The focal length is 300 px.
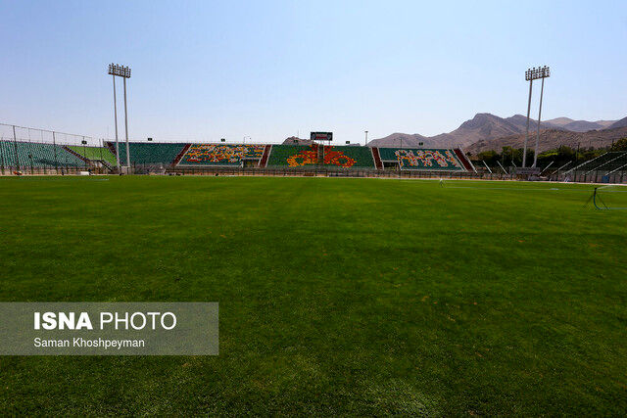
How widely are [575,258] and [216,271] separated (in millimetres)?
6489

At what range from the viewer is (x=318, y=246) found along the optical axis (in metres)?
6.17

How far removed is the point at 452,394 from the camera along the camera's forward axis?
7.34 ft

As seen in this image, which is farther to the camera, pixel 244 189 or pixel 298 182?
pixel 298 182

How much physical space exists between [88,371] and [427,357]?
283 centimetres

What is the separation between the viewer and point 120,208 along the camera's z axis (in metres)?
10.8

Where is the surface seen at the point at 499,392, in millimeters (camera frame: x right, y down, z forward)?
(1403, 1384, 2275)

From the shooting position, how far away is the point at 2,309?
334 centimetres

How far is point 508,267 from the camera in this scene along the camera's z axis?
5.12 meters

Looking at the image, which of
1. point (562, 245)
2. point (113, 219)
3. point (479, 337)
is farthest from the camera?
point (113, 219)

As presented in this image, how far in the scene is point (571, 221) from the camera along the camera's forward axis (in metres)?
9.34

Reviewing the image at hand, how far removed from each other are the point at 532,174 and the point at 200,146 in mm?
68780

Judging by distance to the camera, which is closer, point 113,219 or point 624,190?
point 113,219

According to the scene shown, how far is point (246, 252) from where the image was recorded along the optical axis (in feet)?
18.6

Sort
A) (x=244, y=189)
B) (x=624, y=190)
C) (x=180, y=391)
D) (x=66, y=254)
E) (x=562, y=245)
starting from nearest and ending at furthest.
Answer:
(x=180, y=391) < (x=66, y=254) < (x=562, y=245) < (x=244, y=189) < (x=624, y=190)

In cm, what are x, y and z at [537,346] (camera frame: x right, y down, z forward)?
(214, 131, 288)

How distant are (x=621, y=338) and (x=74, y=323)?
564 centimetres

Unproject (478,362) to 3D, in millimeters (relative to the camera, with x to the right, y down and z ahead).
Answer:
(1426, 1329, 2602)

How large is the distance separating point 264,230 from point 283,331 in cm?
464

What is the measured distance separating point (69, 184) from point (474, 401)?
29.6 meters

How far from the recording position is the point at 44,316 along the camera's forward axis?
3.26 metres

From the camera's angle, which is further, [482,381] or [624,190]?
[624,190]

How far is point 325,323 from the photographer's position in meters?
3.18
